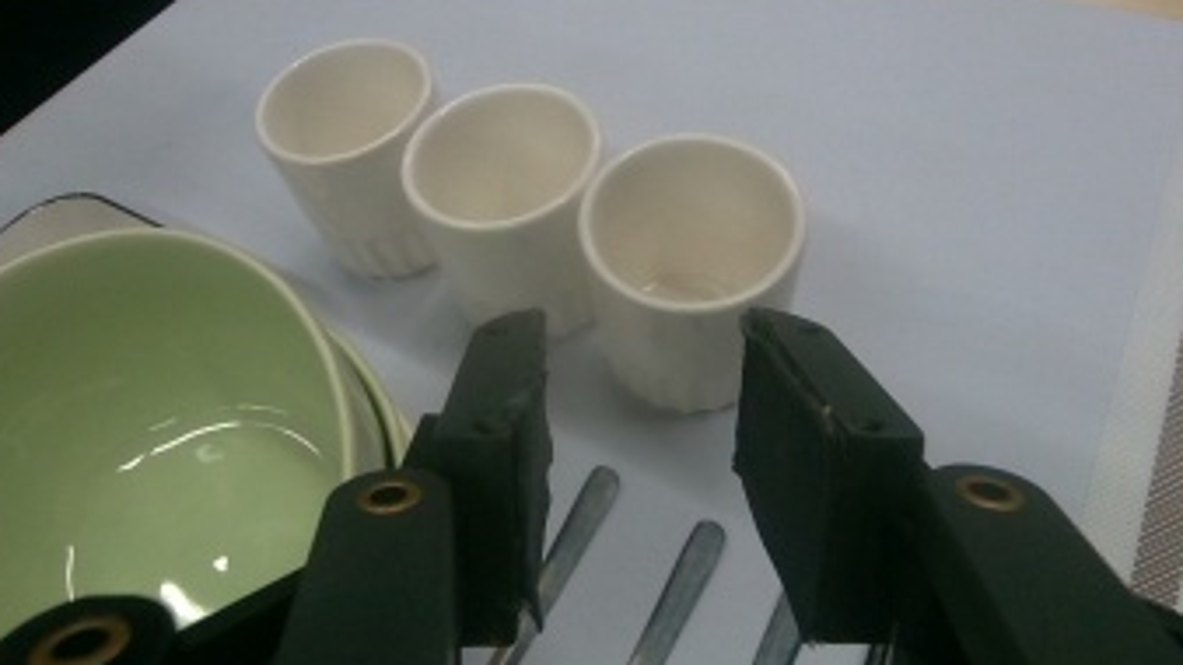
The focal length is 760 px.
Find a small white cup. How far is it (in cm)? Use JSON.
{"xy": [694, 208], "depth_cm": 23.9}
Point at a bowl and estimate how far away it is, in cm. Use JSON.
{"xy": [106, 432], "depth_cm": 19.0}
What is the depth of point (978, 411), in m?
0.239
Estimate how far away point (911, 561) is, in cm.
7.1
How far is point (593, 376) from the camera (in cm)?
26.5
